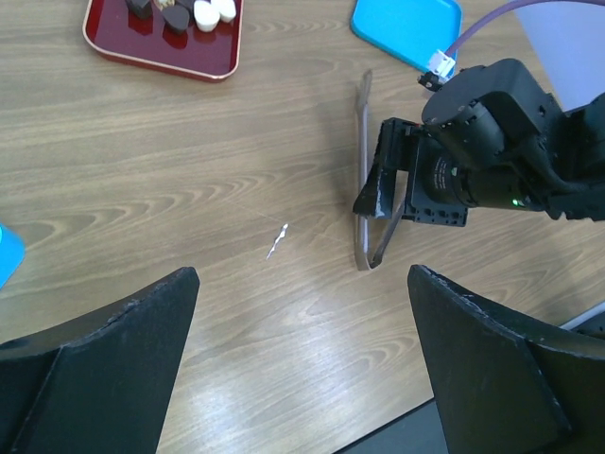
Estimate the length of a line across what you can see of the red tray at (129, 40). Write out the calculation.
True size: about 16.9 cm
Edges: (87, 41), (239, 41)
Size in pixels = 239 - 87 = 152 px
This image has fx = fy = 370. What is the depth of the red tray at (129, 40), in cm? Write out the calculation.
Distance = focal length * true size / size in pixels = 370 * 16.9 / 152 = 41.1 cm
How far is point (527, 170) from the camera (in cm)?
26.0
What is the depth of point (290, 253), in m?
0.416
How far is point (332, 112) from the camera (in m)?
0.492
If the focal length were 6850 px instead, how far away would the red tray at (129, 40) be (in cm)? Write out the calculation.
Distance = focal length * true size / size in pixels = 6850 * 16.9 / 152 = 761.6 cm
